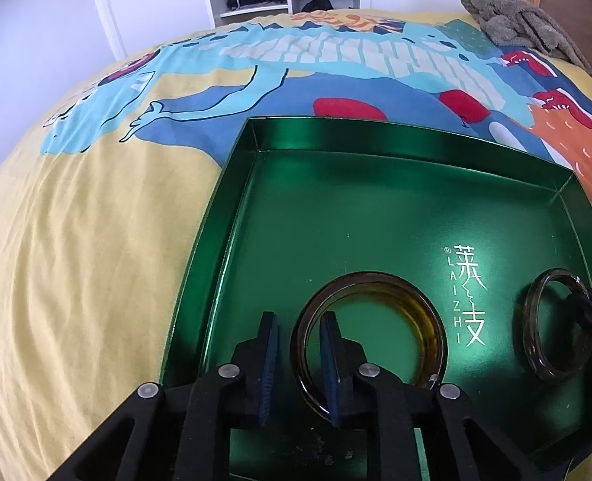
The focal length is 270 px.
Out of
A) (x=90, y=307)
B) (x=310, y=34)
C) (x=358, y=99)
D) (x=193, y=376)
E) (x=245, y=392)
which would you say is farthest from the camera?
(x=310, y=34)

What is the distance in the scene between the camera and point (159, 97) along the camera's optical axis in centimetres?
29.1

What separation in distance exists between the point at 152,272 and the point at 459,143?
23.2 centimetres

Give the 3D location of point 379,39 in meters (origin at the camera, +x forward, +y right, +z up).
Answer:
(0.367, 0.150, 0.368)

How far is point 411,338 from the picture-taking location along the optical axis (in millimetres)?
117

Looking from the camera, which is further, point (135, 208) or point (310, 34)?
point (310, 34)

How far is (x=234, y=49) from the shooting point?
1.208ft

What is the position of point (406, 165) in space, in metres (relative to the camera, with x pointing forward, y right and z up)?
(0.182, 0.082, 0.057)

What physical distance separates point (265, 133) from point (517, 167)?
211mm

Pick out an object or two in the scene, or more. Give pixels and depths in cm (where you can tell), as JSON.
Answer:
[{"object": "green tray", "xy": [336, 137], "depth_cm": 18.1}, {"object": "amber bangle", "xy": [368, 336]}]

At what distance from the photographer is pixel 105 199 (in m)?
0.192

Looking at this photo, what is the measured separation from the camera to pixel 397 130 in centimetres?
16.8

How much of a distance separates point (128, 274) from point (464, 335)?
0.676ft

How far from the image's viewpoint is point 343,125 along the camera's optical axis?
0.172 meters

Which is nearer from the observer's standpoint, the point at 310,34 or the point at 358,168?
the point at 358,168

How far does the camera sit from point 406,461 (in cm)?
4.0

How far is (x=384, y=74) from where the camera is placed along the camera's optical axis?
0.258 meters

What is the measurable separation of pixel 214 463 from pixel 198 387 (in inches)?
1.09
